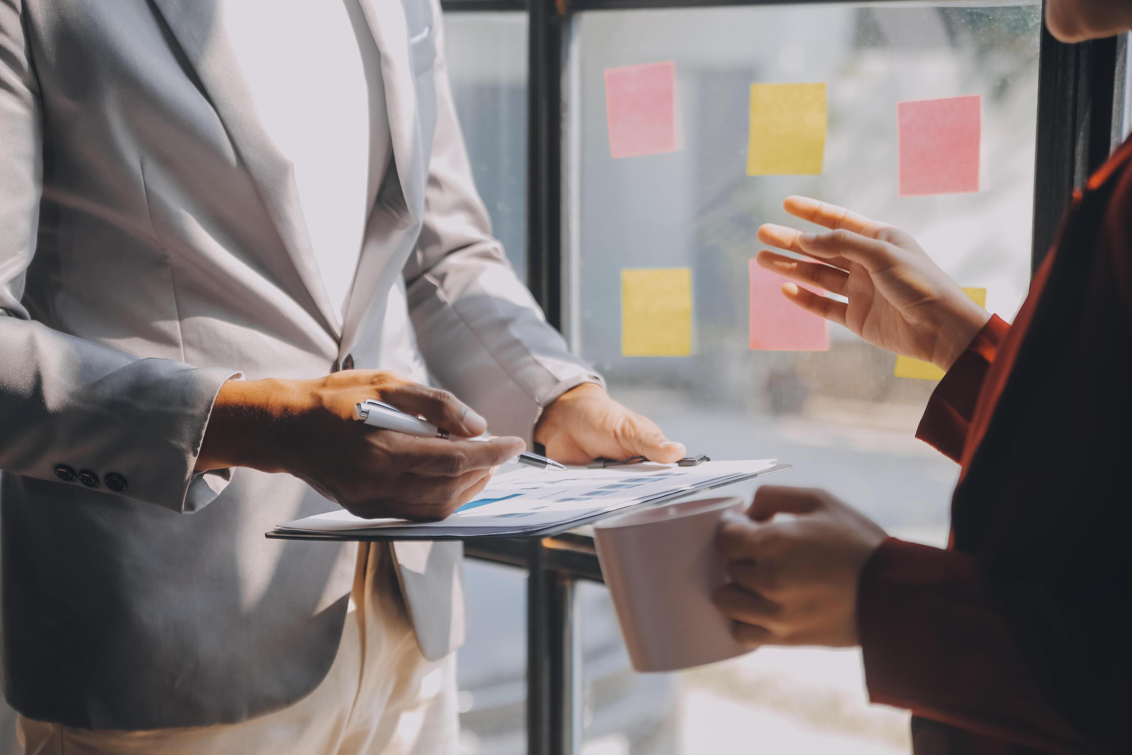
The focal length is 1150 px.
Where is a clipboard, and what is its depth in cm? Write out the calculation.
Position in the image: (505, 532)
Opposite edges: (270, 537), (790, 464)
Size in pixels = √((790 − 270)² + (537 − 464)²) = 525 px
Actual size ≈ 27.6 cm
Depth = focal length × actual size ÷ size in pixels = 1150 × 27.6 ÷ 525 = 60.5 cm
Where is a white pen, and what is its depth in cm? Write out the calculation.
Position in the image: (427, 430)
Opposite edges: (354, 408), (563, 469)
Size in pixels = √((563 − 354)² + (469 − 408)²) = 218 px
Actual size ≈ 12.2 cm
Depth = focal length × actual size ÷ size in pixels = 1150 × 12.2 ÷ 218 = 64.4 cm
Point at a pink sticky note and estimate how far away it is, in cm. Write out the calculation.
Position in the image: (940, 145)
Opposite edges: (928, 193), (950, 98)
Size in pixels = √((950 − 928)² + (193 − 98)²) = 98 px
Actual size ≈ 8.5 cm
Depth = focal length × actual size ÷ size in pixels = 1150 × 8.5 ÷ 98 = 99.7 cm
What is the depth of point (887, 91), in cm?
103.9
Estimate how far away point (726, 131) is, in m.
1.132
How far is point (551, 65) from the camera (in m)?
1.225
